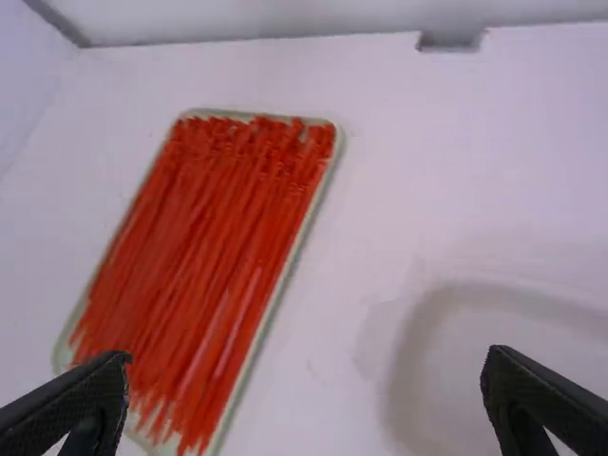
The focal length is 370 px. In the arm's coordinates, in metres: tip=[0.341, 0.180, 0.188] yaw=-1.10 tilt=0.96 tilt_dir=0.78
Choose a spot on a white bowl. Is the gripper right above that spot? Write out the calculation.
White bowl: at (494, 332)
Spot straight below the gripper: (429, 394)
Offset right in the image: about 0.054 m
Offset up in the image: about 0.041 m
Image right, in the arm's axes = (cos(yaw), sin(yaw)) = (cos(-1.10), sin(-1.10)) = (0.454, -0.891)
Image up, in the arm's axes = (-sin(yaw), cos(yaw)) = (0.891, 0.454)
Move = offset right * image right + offset up * image up = 0.054 * (0.454, -0.891) + 0.041 * (0.891, 0.454) = (0.061, -0.029) m
Target = tip + move = (0.341, 0.180) + (0.061, -0.029) = (0.402, 0.151) m
Distance to move = sqrt(0.061^2 + (-0.029)^2) = 0.068 m
Lined up (within 0.02 m)? 0.068 >= 0.02, so no
